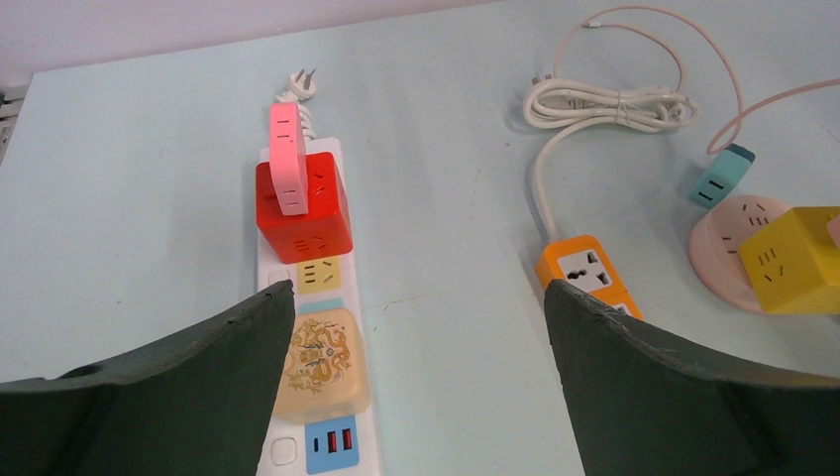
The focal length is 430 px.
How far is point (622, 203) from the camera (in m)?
0.40
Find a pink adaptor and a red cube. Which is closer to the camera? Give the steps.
Pink adaptor: pixel (287, 148), depth ≈ 25.6 cm
Red cube: pixel (307, 237), depth ≈ 31.7 cm
Comparison: 25.6 < 31.7
Closer: pink adaptor
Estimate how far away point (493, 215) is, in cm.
39.9
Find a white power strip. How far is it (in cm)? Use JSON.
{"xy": [284, 446], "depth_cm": 27.7}
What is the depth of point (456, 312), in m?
0.35
